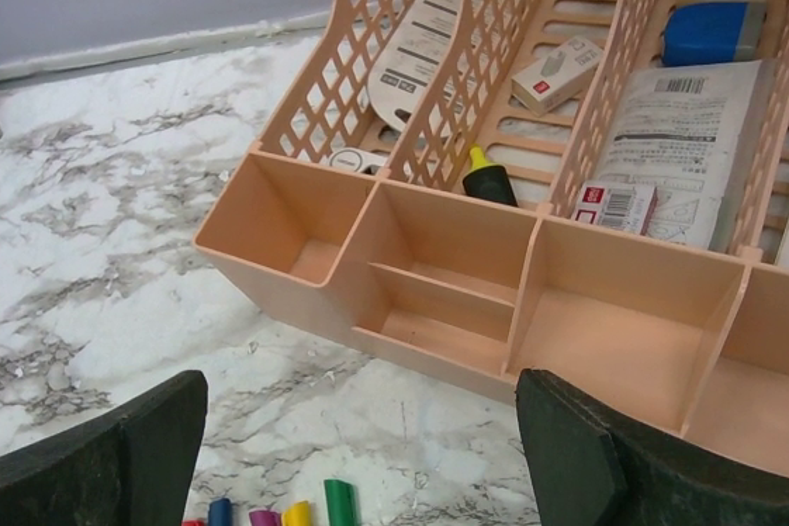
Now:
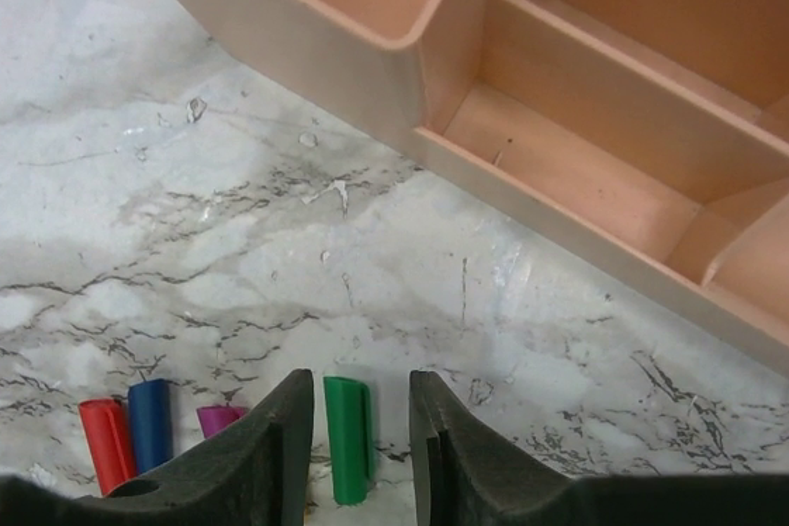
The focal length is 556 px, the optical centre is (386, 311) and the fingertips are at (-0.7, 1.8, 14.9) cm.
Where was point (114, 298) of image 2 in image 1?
[203, 457]
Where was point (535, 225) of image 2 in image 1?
[438, 376]
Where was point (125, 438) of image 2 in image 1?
out of view
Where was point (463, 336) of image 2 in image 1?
[406, 447]
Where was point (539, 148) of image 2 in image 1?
[430, 334]
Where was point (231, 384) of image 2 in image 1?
[270, 499]
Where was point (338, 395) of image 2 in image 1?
[333, 492]
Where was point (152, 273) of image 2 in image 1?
[226, 438]
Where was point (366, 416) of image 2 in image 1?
[352, 505]
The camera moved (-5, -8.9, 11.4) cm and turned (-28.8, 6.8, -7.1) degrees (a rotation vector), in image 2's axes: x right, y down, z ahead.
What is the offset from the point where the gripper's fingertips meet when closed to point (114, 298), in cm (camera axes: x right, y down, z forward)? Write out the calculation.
Match in image 1: (203, 457)
Lens distortion: small
With the camera's turn undone = (203, 457) rotated by (28.8, -6.8, 7.1) degrees = (124, 142)
Parallax in y = 142 − 298 = -156 px
Pixels from centre = 142 − 311 = -169 px
Depth = (focal length × move down − pixels from centre × move ahead) / parallax = (556 × (-8.9) − (-169) × 11.4) / (-156) = (-4948.4 − (-1926.6)) / (-156) = -3021.8 / (-156) = 19.4 cm
Right of the camera = (x − centre x) × depth / focal length = (114 − 386) × 19.4 / 556 = -9.5 cm
Down from the camera = (y − centre y) × depth / focal length = (298 − 311) × 19.4 / 556 = -0.5 cm
Offset = (right, down, depth) − fingertips = (-9.5, -0.5, 19.4) − (-0.7, 1.8, 14.9) = (-8.8, -2.3, 4.5) cm
Would the fingertips close on that exact spot? no
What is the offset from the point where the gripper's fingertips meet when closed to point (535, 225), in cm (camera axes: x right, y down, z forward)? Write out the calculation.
Match in image 1: (438, 376)
Lens distortion: small
With the camera's turn undone = (438, 376) rotated by (28.8, -6.8, 7.1) degrees = (381, 88)
Parallax in x = 381 − 535 = -154 px
Pixels from centre = 381 − 386 = -5 px
Depth = (focal length × move right − pixels from centre × move ahead) / parallax = (556 × (-5) − (-5) × 11.4) / (-154) = (-2780 − (-57)) / (-154) = -2723 / (-154) = 17.7 cm
Right of the camera = (x − centre x) × depth / focal length = (535 − 386) × 17.7 / 556 = 4.7 cm
Down from the camera = (y − centre y) × depth / focal length = (225 − 311) × 17.7 / 556 = -2.7 cm
Offset = (right, down, depth) − fingertips = (4.7, -2.7, 17.7) − (-0.7, 1.8, 14.9) = (5.4, -4.5, 2.8) cm
Would the fingertips close on that exact spot? no
